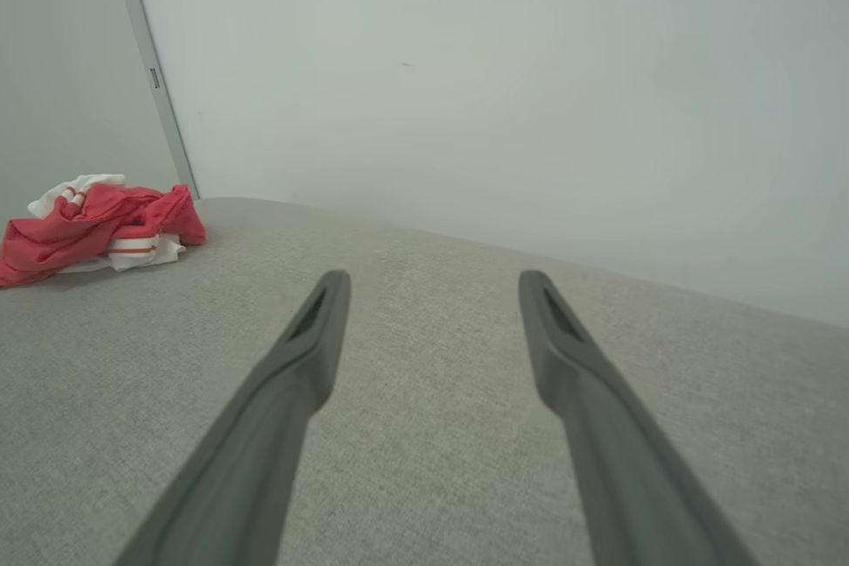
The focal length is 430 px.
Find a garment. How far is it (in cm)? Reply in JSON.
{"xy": [111, 226], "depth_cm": 37.4}
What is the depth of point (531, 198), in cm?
55.5
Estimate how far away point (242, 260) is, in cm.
40.0
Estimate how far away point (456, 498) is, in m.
0.18
